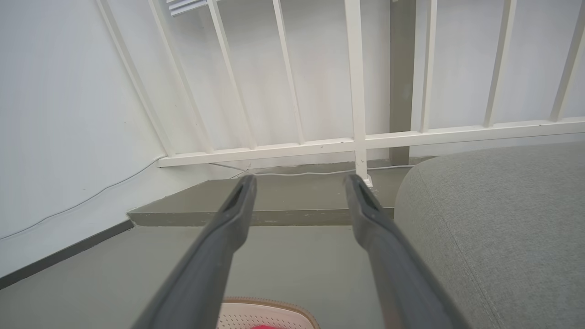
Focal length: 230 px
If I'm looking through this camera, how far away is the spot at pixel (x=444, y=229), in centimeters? 31.3 centimeters
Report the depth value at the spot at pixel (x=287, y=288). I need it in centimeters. 61.4 centimeters
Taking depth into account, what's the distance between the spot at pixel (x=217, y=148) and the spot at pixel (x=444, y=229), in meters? 1.026 meters
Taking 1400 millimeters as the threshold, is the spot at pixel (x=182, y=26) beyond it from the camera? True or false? false
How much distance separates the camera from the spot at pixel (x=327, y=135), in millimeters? 1053 millimeters
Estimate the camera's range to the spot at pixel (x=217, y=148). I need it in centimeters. 113.1 centimeters
